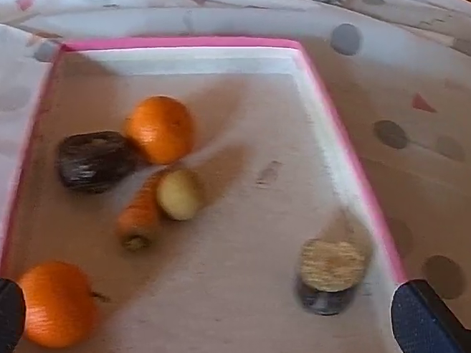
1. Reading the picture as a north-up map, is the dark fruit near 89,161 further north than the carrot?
yes
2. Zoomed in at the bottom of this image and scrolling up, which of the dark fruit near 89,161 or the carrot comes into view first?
the carrot
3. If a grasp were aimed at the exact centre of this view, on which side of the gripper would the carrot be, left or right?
left
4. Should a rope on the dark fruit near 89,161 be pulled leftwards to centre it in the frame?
no
